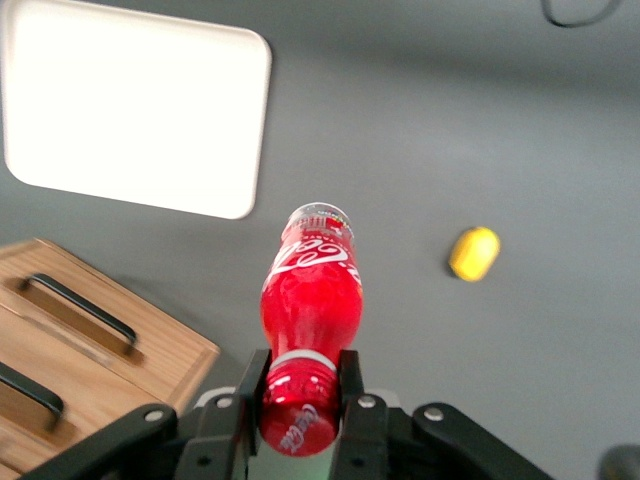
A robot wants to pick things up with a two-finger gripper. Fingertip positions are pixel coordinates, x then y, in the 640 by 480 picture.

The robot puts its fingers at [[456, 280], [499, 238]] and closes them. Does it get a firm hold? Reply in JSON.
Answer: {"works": true}

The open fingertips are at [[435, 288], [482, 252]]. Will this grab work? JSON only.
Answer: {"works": false, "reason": "finger_hits_object"}

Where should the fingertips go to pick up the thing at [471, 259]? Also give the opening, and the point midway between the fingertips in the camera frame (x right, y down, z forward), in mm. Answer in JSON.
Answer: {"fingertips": [[449, 235], [488, 268]], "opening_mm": 80, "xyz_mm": [218, 18, 582]}

